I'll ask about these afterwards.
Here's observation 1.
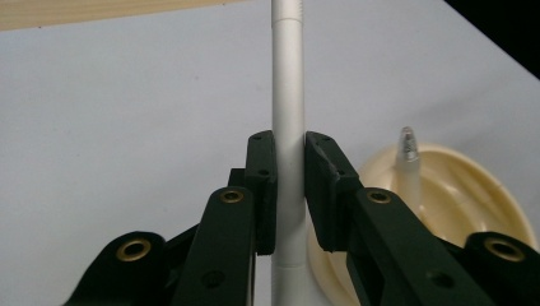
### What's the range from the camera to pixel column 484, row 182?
16.1 centimeters

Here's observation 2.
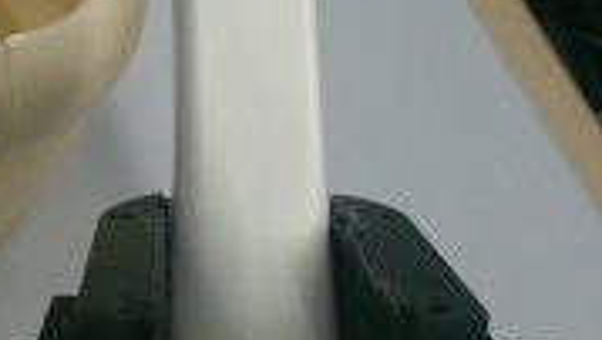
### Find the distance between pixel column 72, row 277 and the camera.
21.6 centimeters

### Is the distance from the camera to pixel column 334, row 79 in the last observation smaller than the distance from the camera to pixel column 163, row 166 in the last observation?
No

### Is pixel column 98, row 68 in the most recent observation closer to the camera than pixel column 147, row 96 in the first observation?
Yes

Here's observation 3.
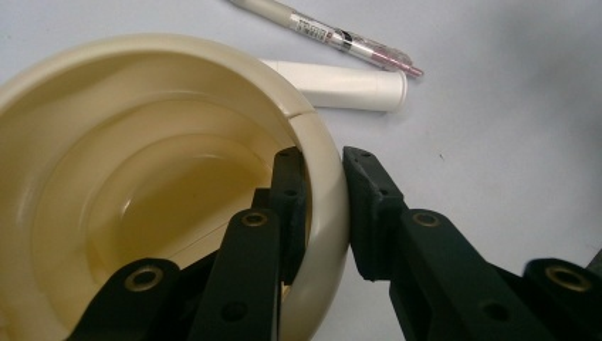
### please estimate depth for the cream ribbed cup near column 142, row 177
16.5 centimeters

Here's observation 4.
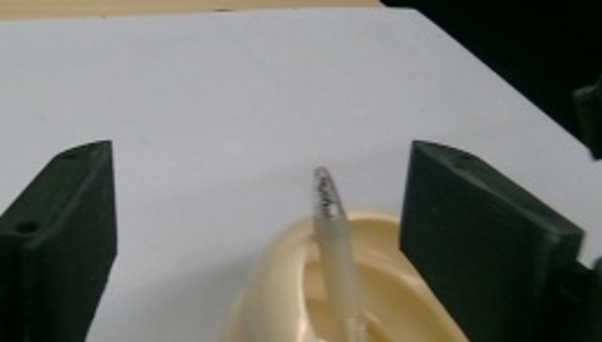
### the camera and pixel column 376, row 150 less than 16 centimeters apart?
No

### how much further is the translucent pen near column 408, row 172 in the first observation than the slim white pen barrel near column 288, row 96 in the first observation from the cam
4.7 centimeters

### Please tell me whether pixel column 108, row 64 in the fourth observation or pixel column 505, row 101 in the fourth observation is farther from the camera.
Pixel column 505, row 101 in the fourth observation

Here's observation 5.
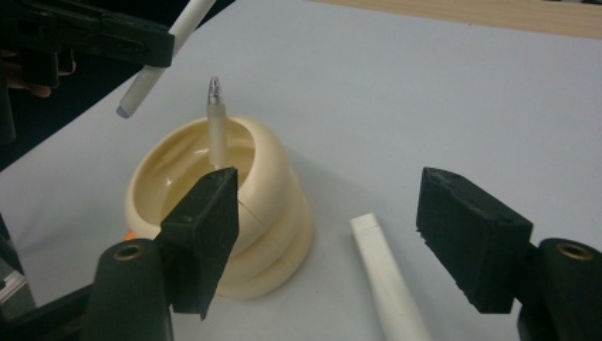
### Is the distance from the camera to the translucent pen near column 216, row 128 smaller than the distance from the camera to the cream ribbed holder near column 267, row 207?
No

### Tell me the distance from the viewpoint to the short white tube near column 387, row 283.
18.7 centimeters

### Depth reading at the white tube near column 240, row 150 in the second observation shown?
8.7 centimeters

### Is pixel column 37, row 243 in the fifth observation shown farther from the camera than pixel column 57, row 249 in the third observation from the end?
Yes

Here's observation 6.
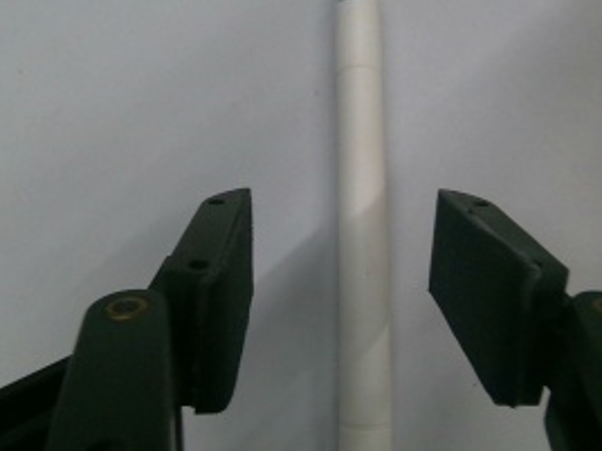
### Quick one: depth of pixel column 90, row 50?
14.1 centimeters

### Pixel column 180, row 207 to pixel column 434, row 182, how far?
7.0 centimeters

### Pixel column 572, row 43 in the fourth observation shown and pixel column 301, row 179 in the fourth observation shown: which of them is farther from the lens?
Pixel column 572, row 43 in the fourth observation shown

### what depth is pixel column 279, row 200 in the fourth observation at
32.5 centimeters

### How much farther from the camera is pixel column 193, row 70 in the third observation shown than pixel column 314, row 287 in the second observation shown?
3.0 centimeters

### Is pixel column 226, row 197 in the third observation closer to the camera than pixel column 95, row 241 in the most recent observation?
No

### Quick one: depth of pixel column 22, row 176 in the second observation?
15.8 centimeters

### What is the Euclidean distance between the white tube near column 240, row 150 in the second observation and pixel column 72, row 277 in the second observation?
14.7 centimeters

